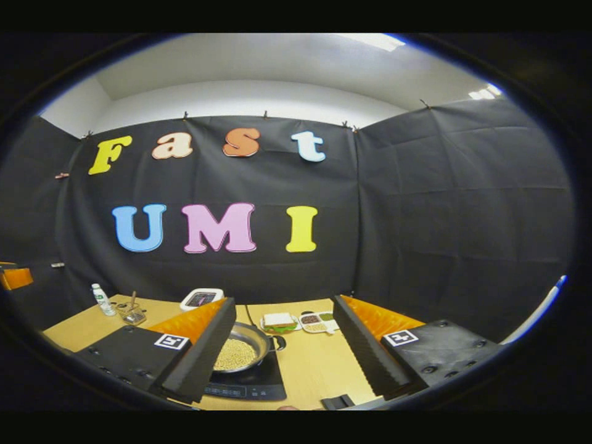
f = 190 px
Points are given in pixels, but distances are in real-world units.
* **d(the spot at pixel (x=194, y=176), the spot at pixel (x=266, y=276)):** 66 centimetres
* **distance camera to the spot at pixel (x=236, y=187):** 83 centimetres
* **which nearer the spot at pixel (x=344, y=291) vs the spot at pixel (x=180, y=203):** The spot at pixel (x=180, y=203)
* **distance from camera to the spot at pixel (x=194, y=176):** 79 centimetres
